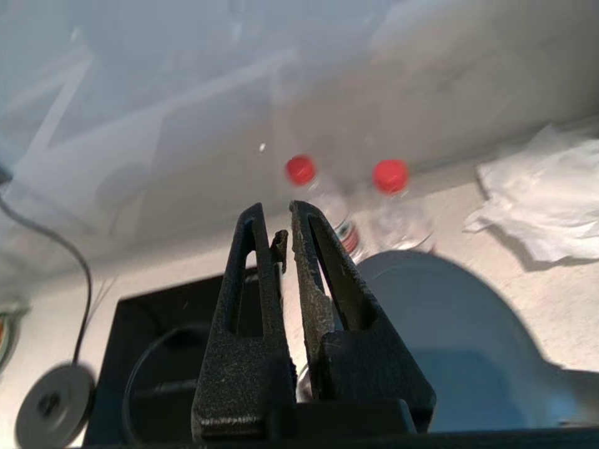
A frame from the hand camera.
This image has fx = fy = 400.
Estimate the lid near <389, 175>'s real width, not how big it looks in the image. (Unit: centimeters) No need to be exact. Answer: 3 centimeters.
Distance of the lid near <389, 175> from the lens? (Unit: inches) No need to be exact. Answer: 15 inches.
